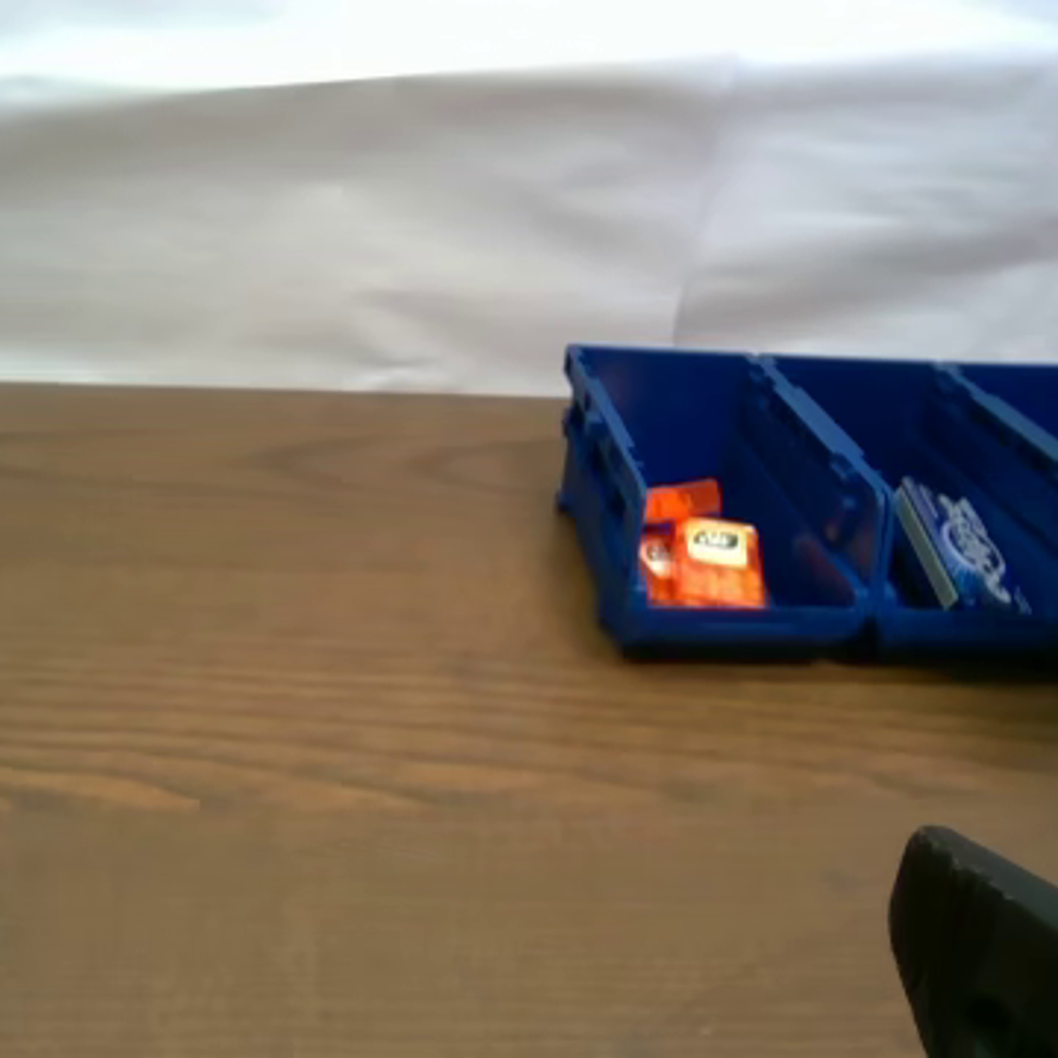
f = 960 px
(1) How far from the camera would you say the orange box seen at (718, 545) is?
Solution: Its depth is about 41.4 centimetres.
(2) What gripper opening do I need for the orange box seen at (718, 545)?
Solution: 3.5 centimetres wide.
